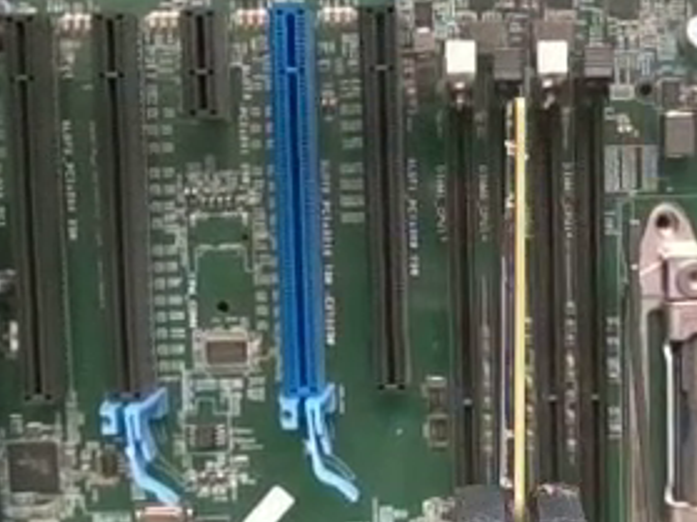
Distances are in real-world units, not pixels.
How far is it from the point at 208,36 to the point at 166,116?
0.024 m

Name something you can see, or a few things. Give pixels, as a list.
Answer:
- ram (523, 293)

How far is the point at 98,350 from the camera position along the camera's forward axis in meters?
0.247

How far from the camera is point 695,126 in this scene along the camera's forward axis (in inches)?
8.88

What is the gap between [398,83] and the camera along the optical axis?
0.740 ft

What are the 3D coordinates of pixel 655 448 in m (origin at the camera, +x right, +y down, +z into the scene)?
(0.075, 0.046, 0.237)

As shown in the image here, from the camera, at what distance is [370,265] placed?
230 millimetres

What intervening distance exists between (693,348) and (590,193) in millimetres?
45

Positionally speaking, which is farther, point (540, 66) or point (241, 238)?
point (241, 238)

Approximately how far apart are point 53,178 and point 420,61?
0.090 meters

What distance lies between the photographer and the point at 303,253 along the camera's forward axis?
9.05 inches

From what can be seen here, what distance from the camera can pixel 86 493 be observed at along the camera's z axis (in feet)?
0.827

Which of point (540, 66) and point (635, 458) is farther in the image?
point (635, 458)

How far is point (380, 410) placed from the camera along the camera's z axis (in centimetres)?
24.3

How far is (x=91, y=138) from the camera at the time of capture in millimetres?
241

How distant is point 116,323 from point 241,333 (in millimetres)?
29

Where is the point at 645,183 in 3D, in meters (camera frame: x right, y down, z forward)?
(0.072, -0.019, 0.231)
